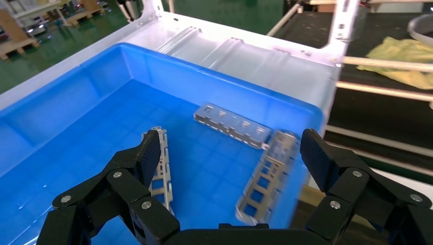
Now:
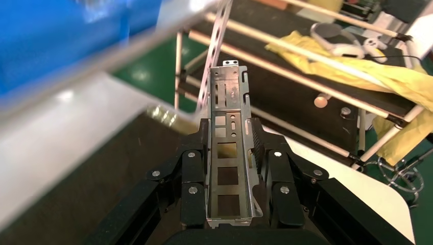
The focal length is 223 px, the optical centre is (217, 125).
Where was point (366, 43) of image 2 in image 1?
out of view
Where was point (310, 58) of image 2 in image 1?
[424, 70]
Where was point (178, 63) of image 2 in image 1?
hidden
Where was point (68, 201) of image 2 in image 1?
out of view
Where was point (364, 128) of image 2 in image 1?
out of view
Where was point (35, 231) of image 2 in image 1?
out of view
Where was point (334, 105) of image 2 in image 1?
out of view
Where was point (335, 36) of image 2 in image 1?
out of view
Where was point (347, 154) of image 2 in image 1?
out of view
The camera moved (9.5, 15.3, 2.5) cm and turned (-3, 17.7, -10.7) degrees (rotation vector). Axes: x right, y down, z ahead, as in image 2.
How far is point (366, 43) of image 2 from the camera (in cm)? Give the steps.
In image 1: out of view, so can't triangulate
Depth by eye ≈ 114.0 cm
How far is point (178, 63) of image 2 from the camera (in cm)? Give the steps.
In image 1: hidden, so can't triangulate
Depth by eye ≈ 123.8 cm
